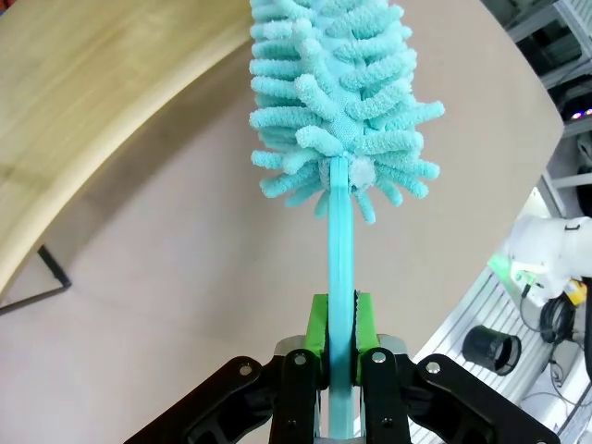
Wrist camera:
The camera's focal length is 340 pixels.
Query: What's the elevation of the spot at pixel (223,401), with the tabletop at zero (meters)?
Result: About 0.277 metres.
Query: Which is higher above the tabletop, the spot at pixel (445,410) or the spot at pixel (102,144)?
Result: The spot at pixel (445,410).
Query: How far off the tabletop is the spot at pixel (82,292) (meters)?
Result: About 0.000 metres.
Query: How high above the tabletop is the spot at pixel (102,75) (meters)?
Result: About 0.165 metres.
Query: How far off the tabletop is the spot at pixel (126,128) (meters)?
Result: About 0.166 metres.
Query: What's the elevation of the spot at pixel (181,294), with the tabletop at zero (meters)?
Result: About 0.000 metres.
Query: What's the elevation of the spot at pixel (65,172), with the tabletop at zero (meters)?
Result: About 0.166 metres.
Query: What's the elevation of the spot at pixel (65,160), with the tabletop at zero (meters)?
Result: About 0.166 metres.
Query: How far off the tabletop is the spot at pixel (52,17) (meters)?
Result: About 0.170 metres.
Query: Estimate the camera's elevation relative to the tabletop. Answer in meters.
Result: About 0.371 metres.
